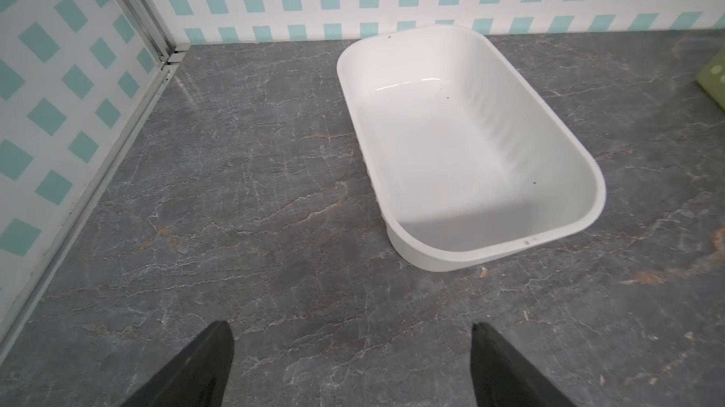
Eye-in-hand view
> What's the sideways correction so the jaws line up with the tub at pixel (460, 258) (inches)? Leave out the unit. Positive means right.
2.8
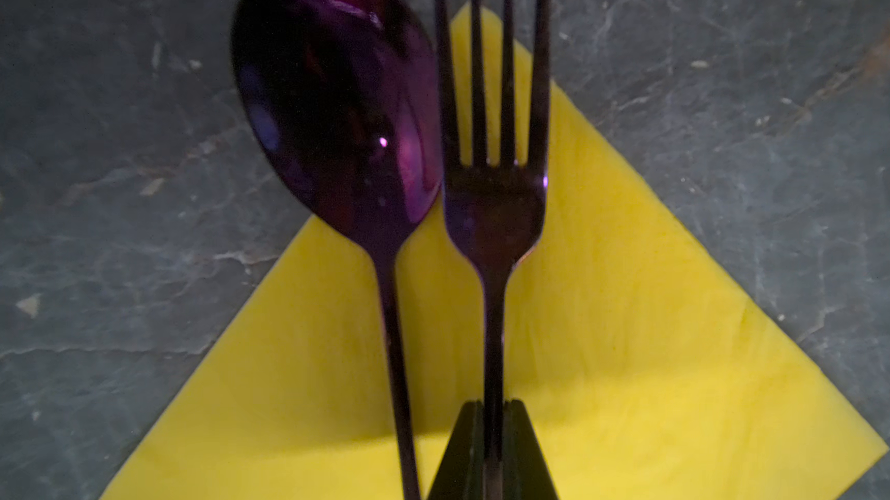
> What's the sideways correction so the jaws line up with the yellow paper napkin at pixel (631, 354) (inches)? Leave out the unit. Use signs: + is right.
1.7
